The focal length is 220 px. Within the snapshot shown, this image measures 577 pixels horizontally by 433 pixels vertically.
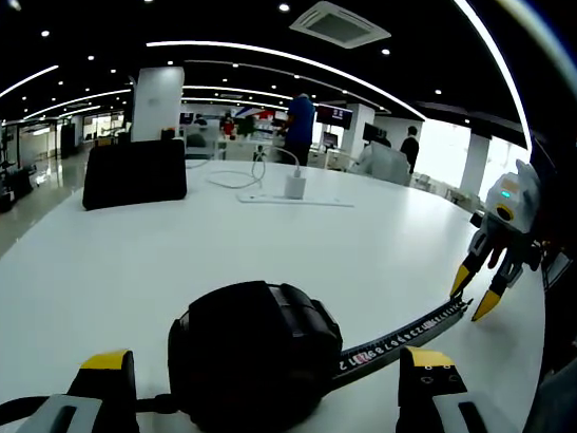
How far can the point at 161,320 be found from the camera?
0.147m

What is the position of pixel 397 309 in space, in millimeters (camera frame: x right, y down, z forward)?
(121, 98, 209)

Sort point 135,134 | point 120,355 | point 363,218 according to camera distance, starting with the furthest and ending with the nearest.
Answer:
point 135,134, point 363,218, point 120,355

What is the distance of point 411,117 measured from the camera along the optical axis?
571.6cm

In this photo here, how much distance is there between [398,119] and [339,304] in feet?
24.932

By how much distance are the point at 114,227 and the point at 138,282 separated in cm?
15.2

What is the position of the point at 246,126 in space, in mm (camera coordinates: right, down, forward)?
(-685, -1530, 3522)

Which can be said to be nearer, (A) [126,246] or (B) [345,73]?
(A) [126,246]

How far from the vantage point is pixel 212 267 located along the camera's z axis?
229 mm

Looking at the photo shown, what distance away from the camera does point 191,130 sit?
2630 mm

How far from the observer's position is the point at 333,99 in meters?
6.559

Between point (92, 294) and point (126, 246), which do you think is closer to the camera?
point (92, 294)

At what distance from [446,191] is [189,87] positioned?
24.523 feet

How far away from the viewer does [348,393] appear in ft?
0.379

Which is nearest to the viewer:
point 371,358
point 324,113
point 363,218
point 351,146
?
point 371,358

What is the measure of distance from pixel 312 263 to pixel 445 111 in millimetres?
6863

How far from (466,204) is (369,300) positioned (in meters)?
5.507

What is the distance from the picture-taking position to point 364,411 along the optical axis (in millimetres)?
101

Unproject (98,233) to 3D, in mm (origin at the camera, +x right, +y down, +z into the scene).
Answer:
(-276, 16, 241)

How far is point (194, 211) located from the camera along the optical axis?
1.201 ft

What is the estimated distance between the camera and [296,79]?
5.575 metres

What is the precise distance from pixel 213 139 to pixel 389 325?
2997 millimetres

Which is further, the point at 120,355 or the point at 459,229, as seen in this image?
the point at 459,229
